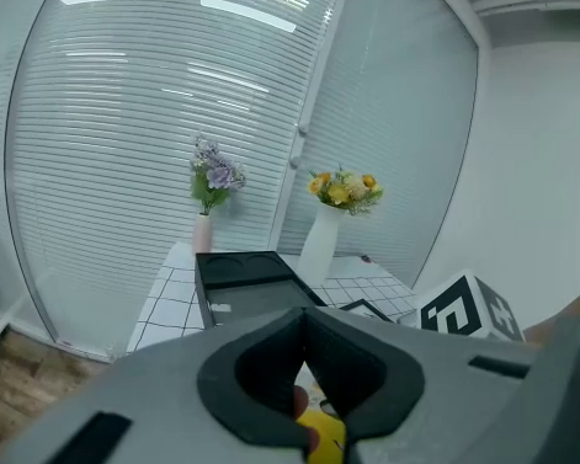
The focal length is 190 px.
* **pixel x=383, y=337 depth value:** 6.3 centimeters
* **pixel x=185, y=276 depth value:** 42.7 centimeters
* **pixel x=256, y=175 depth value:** 57.7 centimeters
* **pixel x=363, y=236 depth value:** 81.5 centimeters
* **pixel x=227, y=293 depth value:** 32.8 centimeters
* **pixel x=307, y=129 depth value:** 54.0 centimeters
